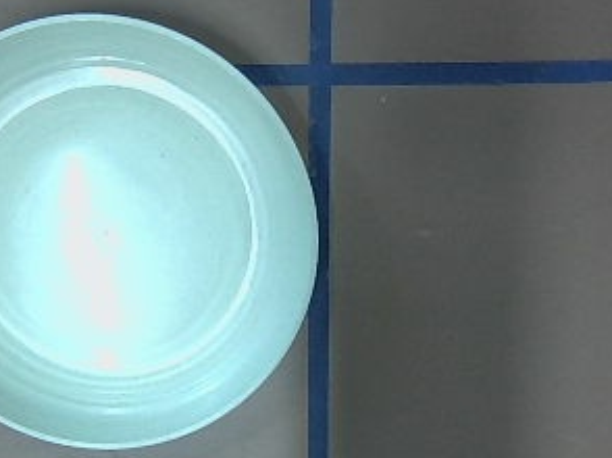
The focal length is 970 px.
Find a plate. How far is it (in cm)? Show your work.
Pixel: (98, 219)
Endpoints: (97, 15), (97, 446)
Size in pixels = 446 − 15 = 431 px
Physical size ≈ 19.5 cm
Depth = focal length × physical size / size in pixels = 970 × 19.5 / 431 = 43.9 cm
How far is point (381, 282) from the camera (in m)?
0.463
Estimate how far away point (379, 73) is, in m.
0.439
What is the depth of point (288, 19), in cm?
43.4
